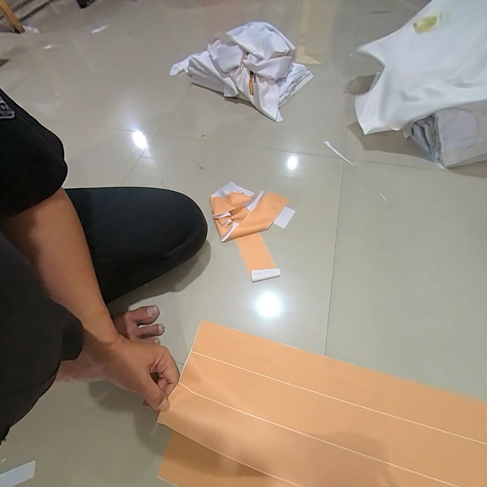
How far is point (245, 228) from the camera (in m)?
0.531
